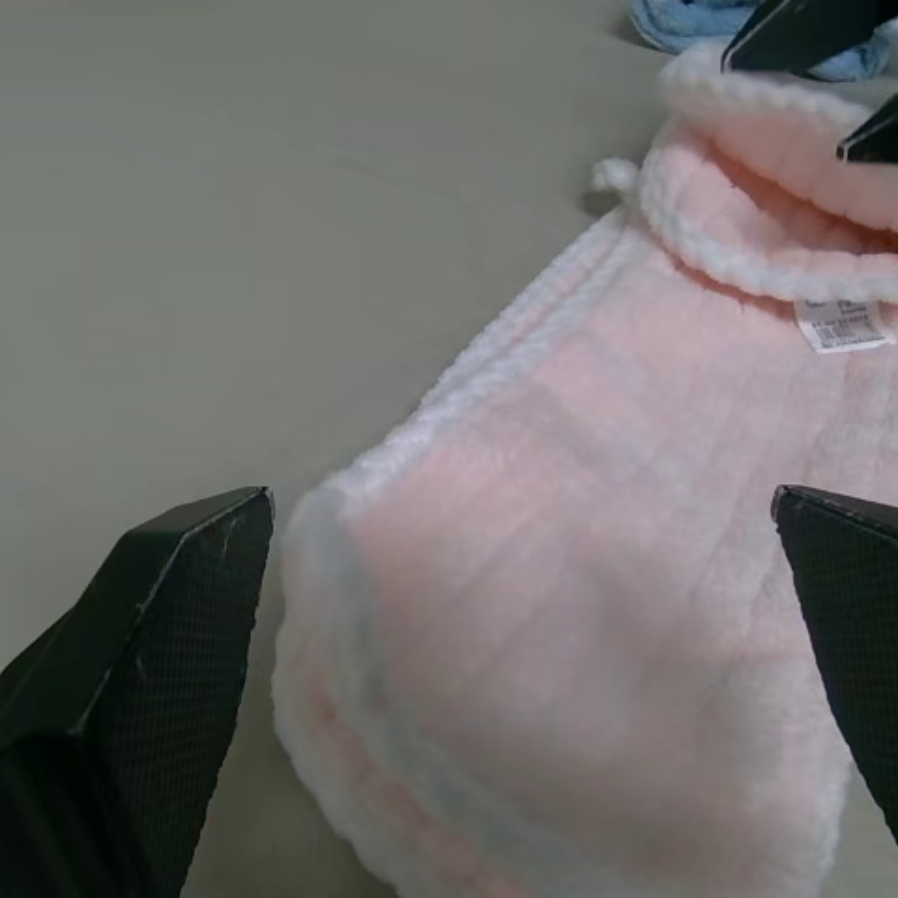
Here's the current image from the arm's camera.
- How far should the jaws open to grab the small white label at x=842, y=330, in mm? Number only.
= 25
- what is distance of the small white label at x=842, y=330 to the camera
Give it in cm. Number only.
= 22
